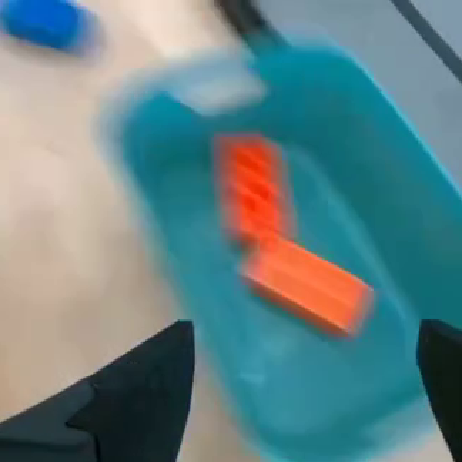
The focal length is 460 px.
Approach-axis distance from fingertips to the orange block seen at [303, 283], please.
Roughly 0.140 metres.
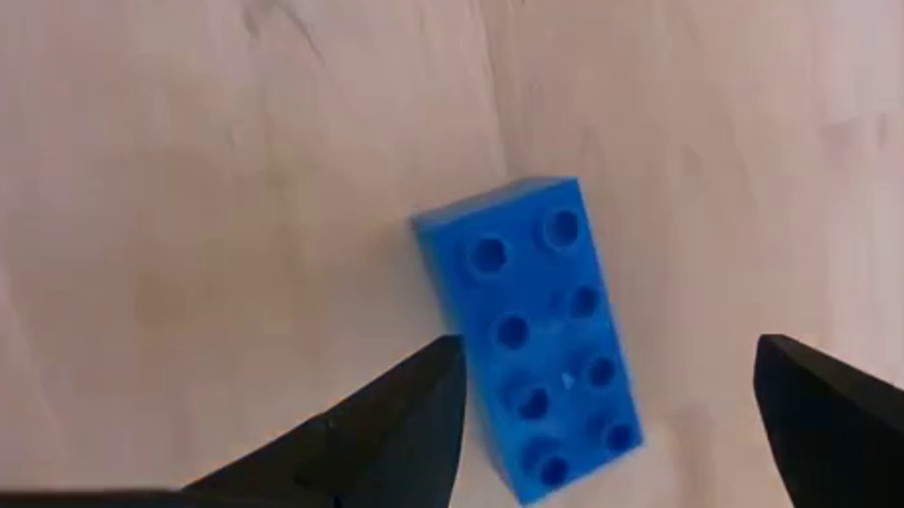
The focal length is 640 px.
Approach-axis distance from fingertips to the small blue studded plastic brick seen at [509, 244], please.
Roughly 0.019 metres.
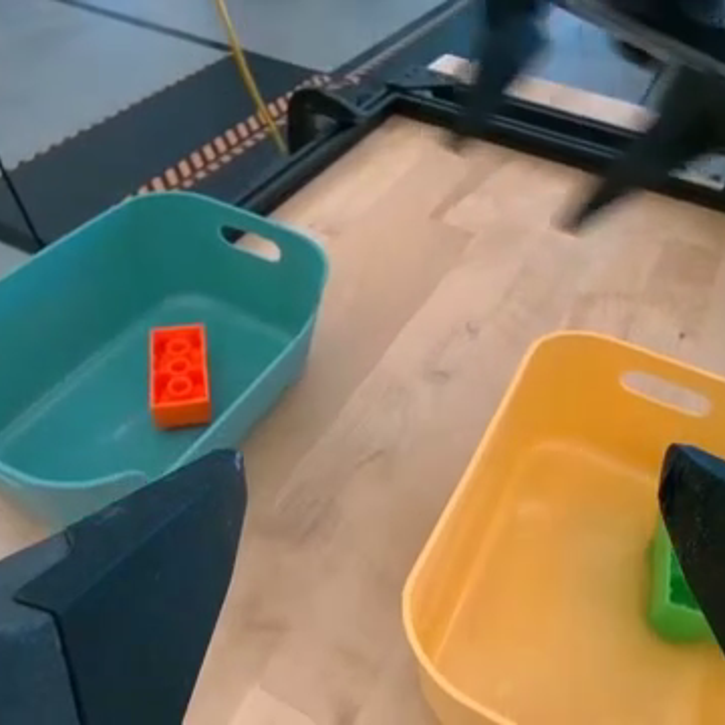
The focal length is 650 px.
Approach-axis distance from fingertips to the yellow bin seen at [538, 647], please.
Roughly 0.146 metres.
